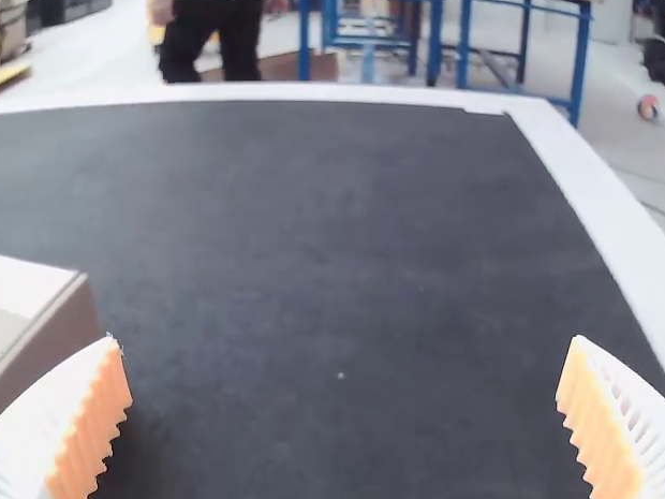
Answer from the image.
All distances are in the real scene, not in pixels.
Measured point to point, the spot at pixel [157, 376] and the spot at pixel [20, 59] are 7187 mm apart.
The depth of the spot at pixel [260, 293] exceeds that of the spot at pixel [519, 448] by 142 mm.
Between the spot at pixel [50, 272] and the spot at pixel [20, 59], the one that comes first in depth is the spot at pixel [50, 272].
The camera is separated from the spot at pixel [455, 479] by 307 mm.
